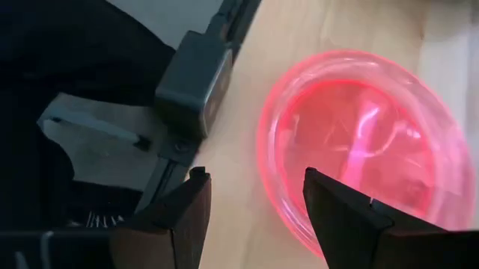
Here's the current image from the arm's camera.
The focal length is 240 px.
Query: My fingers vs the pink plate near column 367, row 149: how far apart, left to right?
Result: Right: 3.3 inches
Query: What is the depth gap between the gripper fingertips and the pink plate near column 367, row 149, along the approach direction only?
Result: 2.7 inches
